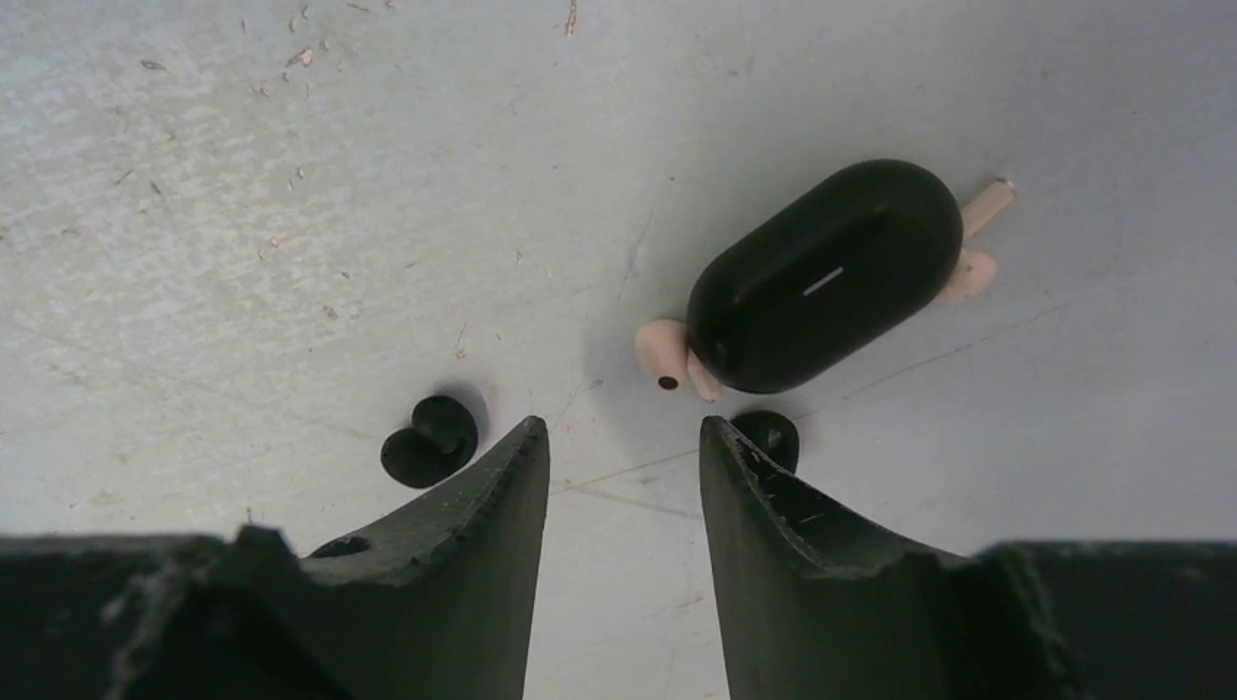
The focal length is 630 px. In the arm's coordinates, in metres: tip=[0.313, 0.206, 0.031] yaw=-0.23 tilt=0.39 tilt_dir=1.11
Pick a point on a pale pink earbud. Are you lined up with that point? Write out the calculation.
Pale pink earbud: pixel (664, 355)
Where the gripper would land: (612, 373)
Offset right in the image ~ 0.013 m
Offset up in the image ~ 0.012 m
Image right, in the arm's axes = (cos(yaw), sin(yaw)) = (cos(-0.23), sin(-0.23)) = (0.974, -0.228)
Image up, in the arm's axes = (-sin(yaw), cos(yaw)) = (0.228, 0.974)
Move = offset right * image right + offset up * image up = 0.013 * (0.974, -0.228) + 0.012 * (0.228, 0.974) = (0.015, 0.009) m
New position = tip + move = (0.313, 0.206) + (0.015, 0.009) = (0.328, 0.215) m
Length of the move = sqrt(0.015**2 + 0.009**2) = 0.017 m
Lined up (within 0.02 m)? 0.017 < 0.02, so yes
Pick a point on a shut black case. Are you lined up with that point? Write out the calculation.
Shut black case: pixel (824, 277)
Where the gripper would land: (612, 373)
Offset right in the image ~ 0.046 m
Offset up in the image ~ 0.035 m
Image right, in the arm's axes = (cos(yaw), sin(yaw)) = (cos(-0.23), sin(-0.23)) = (0.974, -0.228)
Image up, in the arm's axes = (-sin(yaw), cos(yaw)) = (0.228, 0.974)
Move = offset right * image right + offset up * image up = 0.046 * (0.974, -0.228) + 0.035 * (0.228, 0.974) = (0.053, 0.024) m
New position = tip + move = (0.313, 0.206) + (0.053, 0.024) = (0.366, 0.230) m
Length of the move = sqrt(0.053**2 + 0.024**2) = 0.058 m
Lined up (within 0.02 m)? 0.058 >= 0.02, so no
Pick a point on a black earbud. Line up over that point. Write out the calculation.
Black earbud: pixel (428, 441)
Where the gripper would land: (612, 373)
Offset right in the image ~ -0.049 m
Offset up in the image ~ -0.014 m
Image right, in the arm's axes = (cos(yaw), sin(yaw)) = (cos(-0.23), sin(-0.23)) = (0.974, -0.228)
Image up, in the arm's axes = (-sin(yaw), cos(yaw)) = (0.228, 0.974)
Move = offset right * image right + offset up * image up = -0.049 * (0.974, -0.228) + (-0.014) * (0.228, 0.974) = (-0.051, -0.002) m
New position = tip + move = (0.313, 0.206) + (-0.051, -0.002) = (0.262, 0.204) m
Length of the move = sqrt((-0.051)**2 + (-0.002)**2) = 0.051 m
Lined up already (within 0.02 m)? 0.051 >= 0.02, so no
